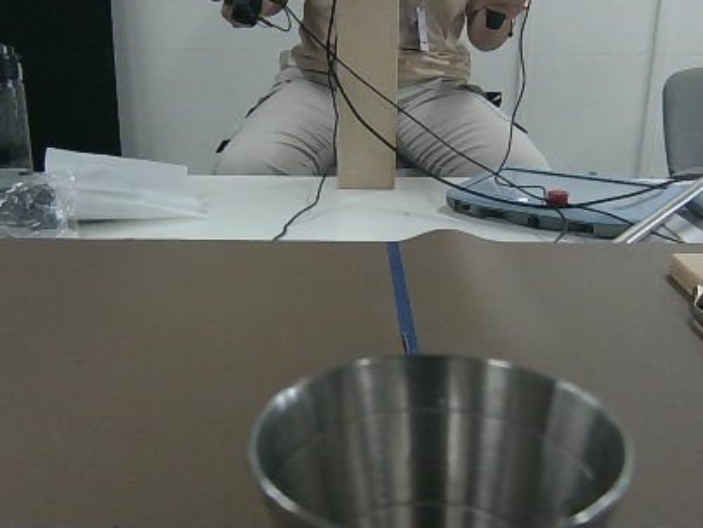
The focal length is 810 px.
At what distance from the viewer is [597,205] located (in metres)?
1.107

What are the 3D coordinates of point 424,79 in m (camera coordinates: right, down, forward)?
(0.152, -0.386, 1.677)

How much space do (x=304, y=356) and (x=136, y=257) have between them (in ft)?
0.769

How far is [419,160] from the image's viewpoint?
63.89 inches

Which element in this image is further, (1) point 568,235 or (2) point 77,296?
(1) point 568,235

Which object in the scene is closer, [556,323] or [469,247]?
[556,323]

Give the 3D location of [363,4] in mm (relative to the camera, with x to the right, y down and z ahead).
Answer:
(19, -395, 1223)

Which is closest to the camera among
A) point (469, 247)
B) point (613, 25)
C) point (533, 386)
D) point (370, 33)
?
point (533, 386)

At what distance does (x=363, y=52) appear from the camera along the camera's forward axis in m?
1.246

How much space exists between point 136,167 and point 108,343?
69.8cm

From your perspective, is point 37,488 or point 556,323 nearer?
point 37,488

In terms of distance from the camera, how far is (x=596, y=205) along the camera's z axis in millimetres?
1107

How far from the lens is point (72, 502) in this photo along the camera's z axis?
0.355 meters

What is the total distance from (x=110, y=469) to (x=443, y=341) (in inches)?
8.74

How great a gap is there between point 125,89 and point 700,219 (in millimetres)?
1890

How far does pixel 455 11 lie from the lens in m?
1.678

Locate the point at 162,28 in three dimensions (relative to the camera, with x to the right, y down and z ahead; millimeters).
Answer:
(-579, -721, 2472)

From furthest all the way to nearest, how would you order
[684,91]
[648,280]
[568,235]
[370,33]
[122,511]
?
1. [684,91]
2. [370,33]
3. [568,235]
4. [648,280]
5. [122,511]

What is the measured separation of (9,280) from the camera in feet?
2.007

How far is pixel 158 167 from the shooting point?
3.905 ft

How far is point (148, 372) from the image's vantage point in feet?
1.541

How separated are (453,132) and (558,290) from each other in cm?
100.9

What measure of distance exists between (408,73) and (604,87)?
1186mm
